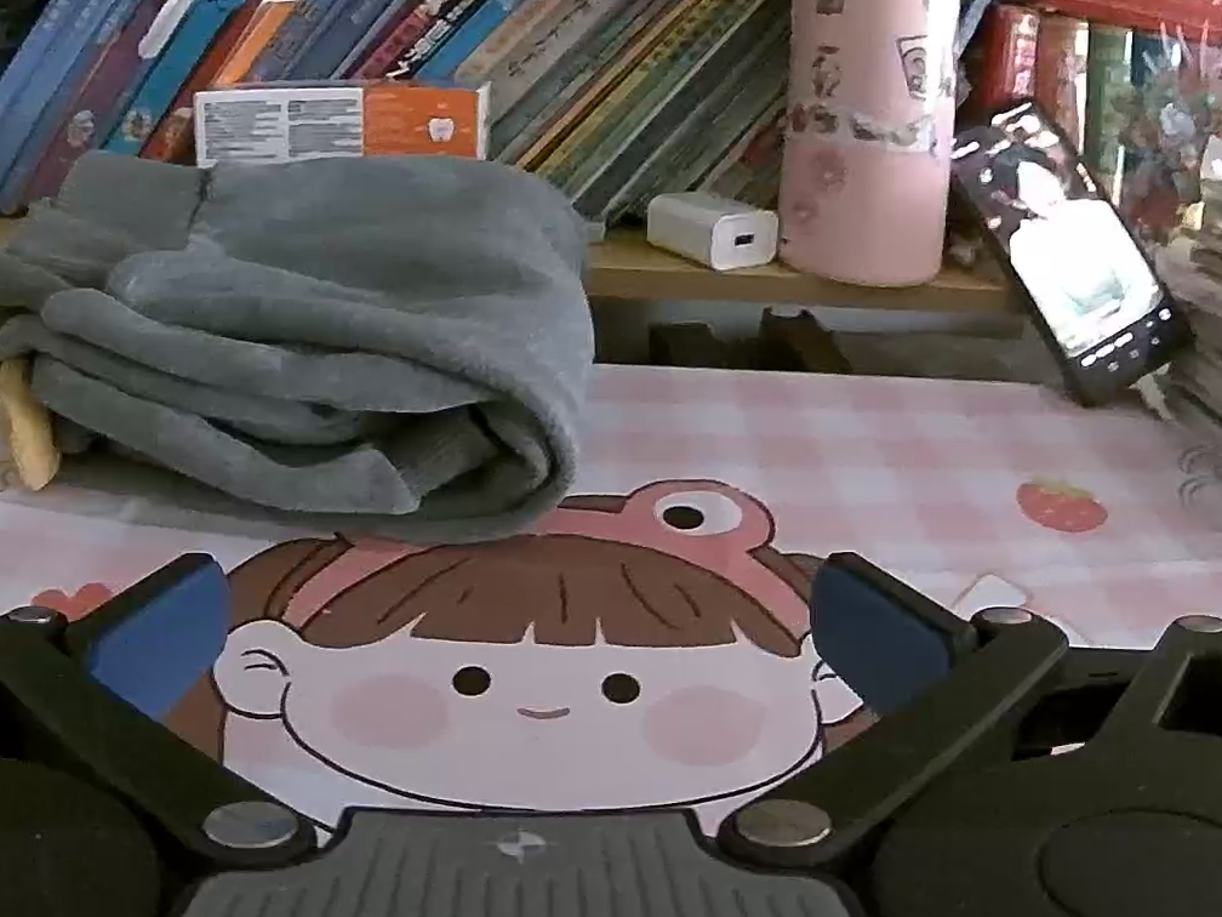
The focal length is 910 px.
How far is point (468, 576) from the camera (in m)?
0.256
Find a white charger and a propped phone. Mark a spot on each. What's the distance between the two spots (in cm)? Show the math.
White charger: pixel (709, 231), depth ≈ 40.9 cm
Propped phone: pixel (1067, 255), depth ≈ 38.9 cm
Difference across the image ≈ 18.5 cm
Depth difference = 40.9 − 38.9 = 2.0 cm
Total distance = √(difference across the image² + depth difference²) = √(18.5² + 2.0²) = 18.6 cm
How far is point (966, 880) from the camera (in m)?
0.046
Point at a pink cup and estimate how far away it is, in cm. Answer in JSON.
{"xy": [868, 107], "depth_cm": 37.1}
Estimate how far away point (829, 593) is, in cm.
11.8
